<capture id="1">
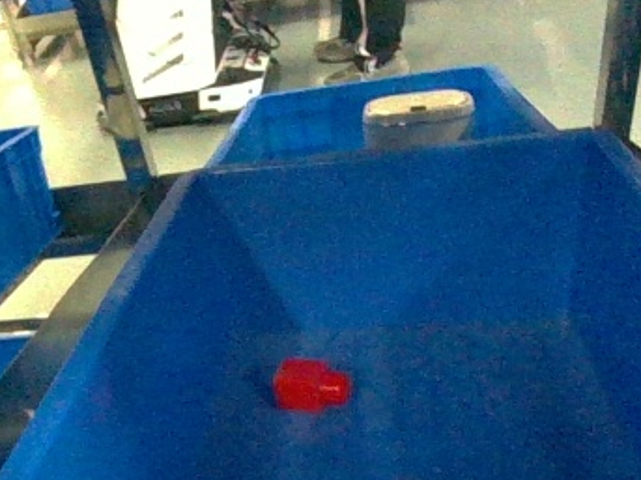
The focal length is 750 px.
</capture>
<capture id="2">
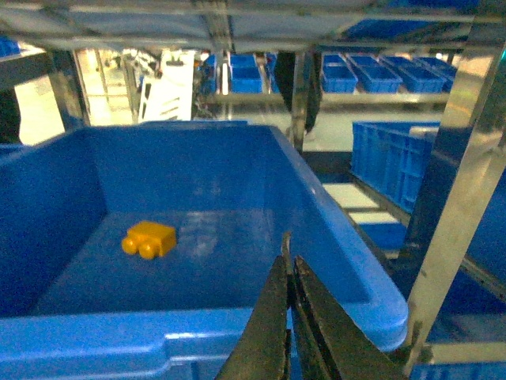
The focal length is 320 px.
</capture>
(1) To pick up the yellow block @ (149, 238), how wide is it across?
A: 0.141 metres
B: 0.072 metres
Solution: B: 0.072 metres
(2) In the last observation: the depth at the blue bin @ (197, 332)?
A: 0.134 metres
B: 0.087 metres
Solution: A: 0.134 metres
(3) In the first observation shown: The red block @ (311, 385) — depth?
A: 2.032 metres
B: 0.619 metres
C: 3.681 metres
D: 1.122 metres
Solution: B: 0.619 metres
